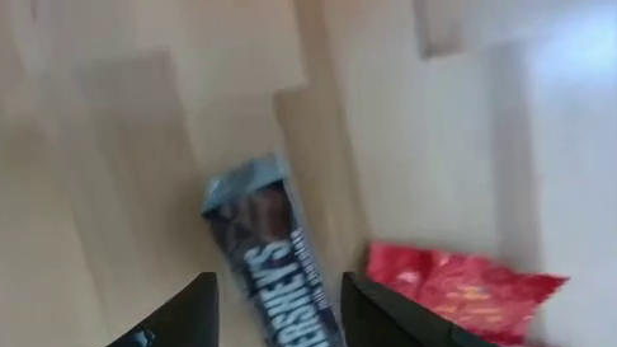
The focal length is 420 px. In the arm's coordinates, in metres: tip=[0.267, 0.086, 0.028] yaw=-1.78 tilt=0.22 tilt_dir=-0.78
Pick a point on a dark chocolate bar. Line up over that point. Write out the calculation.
Dark chocolate bar: pixel (276, 286)
Going straight down, the gripper lands at: (277, 268)
Offset right in the image ≈ 0.000 m
Offset up in the image ≈ -0.006 m
Image right, in the arm's axes = (cos(yaw), sin(yaw)) = (cos(-1.78), sin(-1.78)) = (-0.208, -0.978)
Image up, in the arm's axes = (-sin(yaw), cos(yaw)) = (0.978, -0.208)
Move = offset right × image right + offset up × image up = 0.000 × (-0.208, -0.978) + (-0.006) × (0.978, -0.208) = (-0.006, 0.001) m
New position = tip + move = (0.267, 0.086) + (-0.006, 0.001) = (0.261, 0.087) m
Distance to move = √((-0.006)² + 0.001²) = 0.006 m
Lined up to begin with (within 0.02 m)? 0.006 < 0.02, so yes
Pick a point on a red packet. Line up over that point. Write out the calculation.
Red packet: pixel (456, 300)
Going straight down, the gripper lands at: (277, 268)
Offset right in the image ≈ 0.074 m
Offset up in the image ≈ -0.020 m
Image right, in the arm's axes = (cos(yaw), sin(yaw)) = (cos(-1.78), sin(-1.78)) = (-0.208, -0.978)
Image up, in the arm's axes = (-sin(yaw), cos(yaw)) = (0.978, -0.208)
Move = offset right × image right + offset up × image up = 0.074 × (-0.208, -0.978) + (-0.020) × (0.978, -0.208) = (-0.035, -0.068) m
New position = tip + move = (0.267, 0.086) + (-0.035, -0.068) = (0.232, 0.018) m
Distance to move = √((-0.035)² + (-0.068)²) = 0.076 m
Lined up to begin with (within 0.02 m)? 0.076 ≥ 0.02, so no
